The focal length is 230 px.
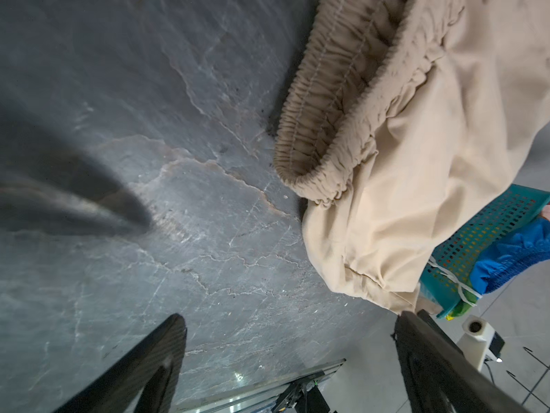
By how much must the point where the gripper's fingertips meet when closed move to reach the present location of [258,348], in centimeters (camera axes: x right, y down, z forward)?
(-2.3, 9.6, 16.3)

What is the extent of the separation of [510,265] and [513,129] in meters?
0.397

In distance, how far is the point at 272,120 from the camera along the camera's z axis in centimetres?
10.7

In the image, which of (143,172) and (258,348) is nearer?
(143,172)

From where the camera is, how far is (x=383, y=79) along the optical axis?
0.298 ft

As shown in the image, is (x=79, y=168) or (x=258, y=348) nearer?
(x=79, y=168)

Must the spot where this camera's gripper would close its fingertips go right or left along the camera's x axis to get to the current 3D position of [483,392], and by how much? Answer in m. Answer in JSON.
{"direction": "right", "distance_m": 0.048}

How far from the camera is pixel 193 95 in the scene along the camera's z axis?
0.276ft

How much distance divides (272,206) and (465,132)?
0.138 m

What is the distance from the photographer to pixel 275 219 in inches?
5.85

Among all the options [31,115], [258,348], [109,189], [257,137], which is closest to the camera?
[31,115]

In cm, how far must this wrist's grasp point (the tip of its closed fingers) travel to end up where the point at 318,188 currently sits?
5.7

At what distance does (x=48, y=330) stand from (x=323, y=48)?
0.530ft

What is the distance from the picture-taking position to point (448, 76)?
0.113 metres

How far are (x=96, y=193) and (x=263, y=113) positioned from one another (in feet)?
0.227

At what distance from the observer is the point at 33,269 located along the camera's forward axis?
0.090 metres

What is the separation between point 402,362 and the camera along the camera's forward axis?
8.8cm

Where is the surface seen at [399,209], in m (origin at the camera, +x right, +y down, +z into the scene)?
(0.098, 0.002, 0.173)

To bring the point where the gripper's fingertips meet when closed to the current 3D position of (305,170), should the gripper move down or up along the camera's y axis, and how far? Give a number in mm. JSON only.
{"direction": "up", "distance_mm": 63}

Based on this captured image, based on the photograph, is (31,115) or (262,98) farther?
(262,98)

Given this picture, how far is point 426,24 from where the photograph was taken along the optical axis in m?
0.090

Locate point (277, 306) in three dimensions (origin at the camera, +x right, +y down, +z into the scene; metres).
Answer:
(0.004, 0.089, 0.225)

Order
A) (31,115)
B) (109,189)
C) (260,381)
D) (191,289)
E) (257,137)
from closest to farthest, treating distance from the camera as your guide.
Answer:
(31,115)
(109,189)
(257,137)
(191,289)
(260,381)

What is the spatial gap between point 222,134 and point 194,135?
0.011m

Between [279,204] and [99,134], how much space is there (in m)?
0.091

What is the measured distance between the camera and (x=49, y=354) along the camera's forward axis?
0.115 metres

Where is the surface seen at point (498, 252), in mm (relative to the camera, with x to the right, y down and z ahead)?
(435, 83, 419)
